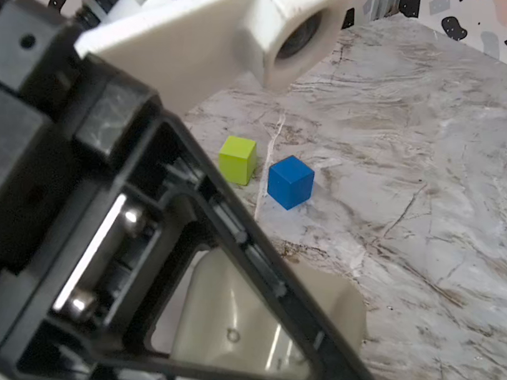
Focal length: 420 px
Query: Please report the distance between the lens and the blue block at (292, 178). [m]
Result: 0.375 m
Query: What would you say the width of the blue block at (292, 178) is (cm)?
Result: 4.4 cm
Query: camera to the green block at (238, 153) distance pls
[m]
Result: 0.402 m
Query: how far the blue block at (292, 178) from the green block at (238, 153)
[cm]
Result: 6.0 cm
